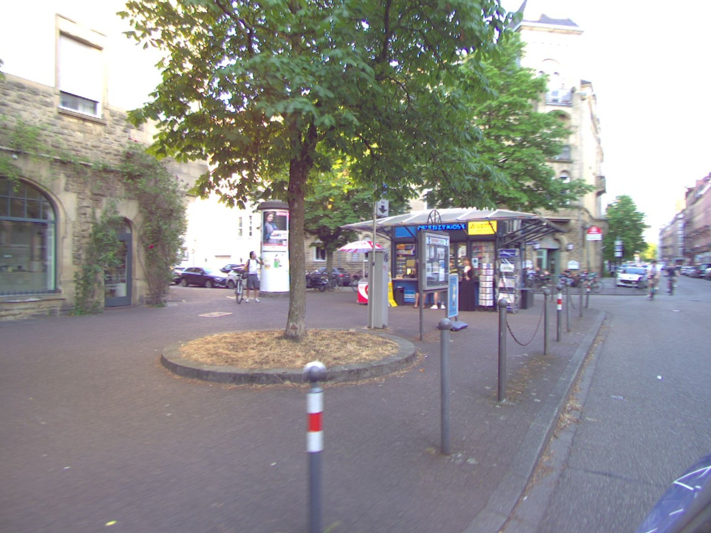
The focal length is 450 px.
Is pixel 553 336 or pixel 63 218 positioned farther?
pixel 63 218

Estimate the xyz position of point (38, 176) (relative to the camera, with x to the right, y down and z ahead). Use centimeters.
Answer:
(-811, -221, 1092)

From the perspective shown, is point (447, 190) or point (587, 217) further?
point (587, 217)

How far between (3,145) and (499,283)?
43.8 feet

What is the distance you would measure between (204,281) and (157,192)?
16.5 meters

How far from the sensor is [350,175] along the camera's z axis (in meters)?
9.84

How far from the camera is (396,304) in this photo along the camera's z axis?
1488 cm

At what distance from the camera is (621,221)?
6395cm

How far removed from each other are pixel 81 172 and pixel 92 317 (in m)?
3.95

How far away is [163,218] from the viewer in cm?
1393

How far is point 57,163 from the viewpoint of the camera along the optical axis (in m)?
11.3

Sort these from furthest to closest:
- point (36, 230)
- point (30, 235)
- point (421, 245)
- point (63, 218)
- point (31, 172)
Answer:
point (36, 230)
point (30, 235)
point (63, 218)
point (31, 172)
point (421, 245)

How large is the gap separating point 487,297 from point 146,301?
1035cm

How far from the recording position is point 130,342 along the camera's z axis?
7841 millimetres

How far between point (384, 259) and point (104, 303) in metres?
8.49

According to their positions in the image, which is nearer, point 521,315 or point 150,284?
point 521,315

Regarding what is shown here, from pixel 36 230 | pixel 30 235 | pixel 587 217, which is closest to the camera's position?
pixel 30 235

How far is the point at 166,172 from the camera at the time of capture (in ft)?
45.6

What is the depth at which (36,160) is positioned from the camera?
10.4 meters

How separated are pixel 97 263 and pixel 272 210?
27.9ft

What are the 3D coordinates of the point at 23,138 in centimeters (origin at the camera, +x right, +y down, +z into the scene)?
(-822, -305, 1055)

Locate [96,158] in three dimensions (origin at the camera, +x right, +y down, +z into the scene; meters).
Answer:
(-7.29, -2.93, 12.14)

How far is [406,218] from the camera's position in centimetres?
1406
